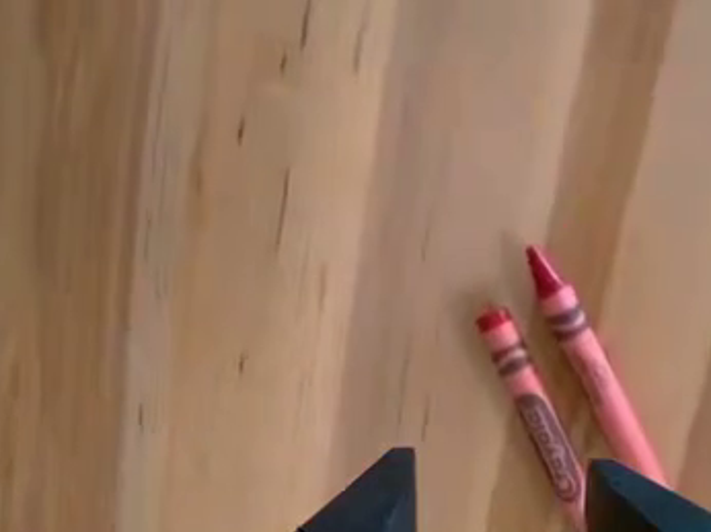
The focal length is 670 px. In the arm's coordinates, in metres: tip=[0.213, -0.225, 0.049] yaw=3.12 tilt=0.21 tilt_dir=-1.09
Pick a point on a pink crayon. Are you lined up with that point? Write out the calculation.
Pink crayon: at (559, 305)
Spot straight below the gripper: (524, 403)
Gap right in the image ≈ 0.007 m
Gap up in the image ≈ 0.024 m
Image right, in the arm's axes = (cos(yaw), sin(yaw)) = (cos(3.12), sin(3.12)) = (-1.000, 0.022)
Image up, in the arm's axes = (-sin(yaw), cos(yaw)) = (-0.022, -1.000)
Move = gap right × image right + gap up × image up = 0.007 × (-1.000, 0.022) + 0.024 × (-0.022, -1.000) = (-0.008, -0.024) m
Target = tip + move = (0.213, -0.225) + (-0.008, -0.024) = (0.205, -0.249) m
Length of the move = √((-0.008)² + (-0.024)²) = 0.025 m
Lined up (within 0.02 m)? 0.025 ≥ 0.02, so no
